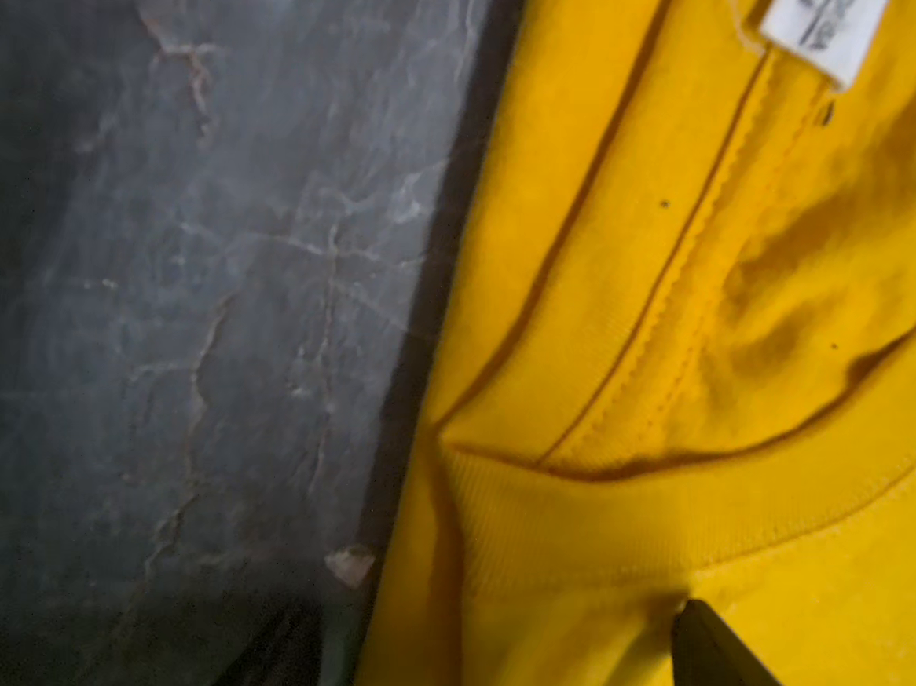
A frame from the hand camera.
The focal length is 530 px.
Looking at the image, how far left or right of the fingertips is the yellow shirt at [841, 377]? 5.9cm to the right
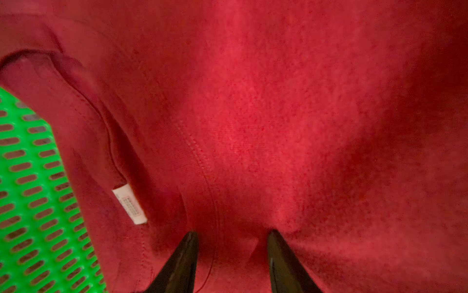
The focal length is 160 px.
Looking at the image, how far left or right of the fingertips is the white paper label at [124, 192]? 7.0cm to the left
